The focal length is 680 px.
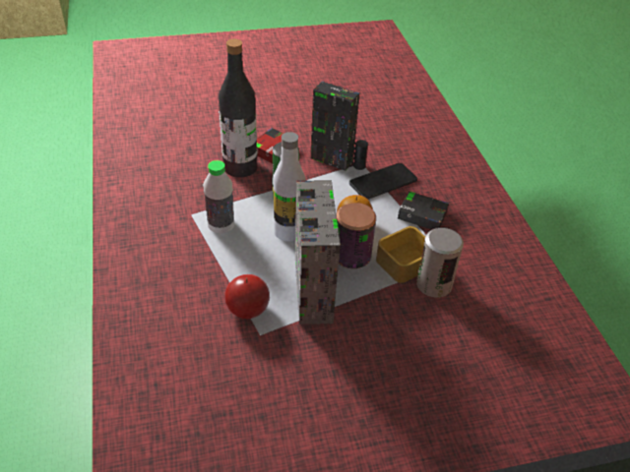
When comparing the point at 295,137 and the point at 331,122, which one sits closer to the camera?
the point at 295,137

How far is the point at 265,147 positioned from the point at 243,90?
0.195 meters

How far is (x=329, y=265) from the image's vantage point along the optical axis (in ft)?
3.567

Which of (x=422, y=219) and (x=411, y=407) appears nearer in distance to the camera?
(x=411, y=407)

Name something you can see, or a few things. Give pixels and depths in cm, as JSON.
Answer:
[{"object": "phone", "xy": [383, 181], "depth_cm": 147.1}, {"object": "bottle", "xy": [219, 199], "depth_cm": 128.5}, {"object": "box", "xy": [334, 125], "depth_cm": 143.9}]

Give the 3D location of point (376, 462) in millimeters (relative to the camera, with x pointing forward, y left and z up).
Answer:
(1007, -92, -338)

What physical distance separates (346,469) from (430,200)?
2.023 feet

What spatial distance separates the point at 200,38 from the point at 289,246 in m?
0.867

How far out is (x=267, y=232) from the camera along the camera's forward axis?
135.4 centimetres

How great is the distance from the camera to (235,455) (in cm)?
100.7

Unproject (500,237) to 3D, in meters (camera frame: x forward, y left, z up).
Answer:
(1.369, -0.377, -0.003)

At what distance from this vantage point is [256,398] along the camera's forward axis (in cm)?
107.9

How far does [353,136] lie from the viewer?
1468 millimetres

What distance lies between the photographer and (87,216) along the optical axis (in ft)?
7.582

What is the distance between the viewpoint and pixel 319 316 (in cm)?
117.6

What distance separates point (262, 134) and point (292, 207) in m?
0.378

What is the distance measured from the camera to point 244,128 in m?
1.390
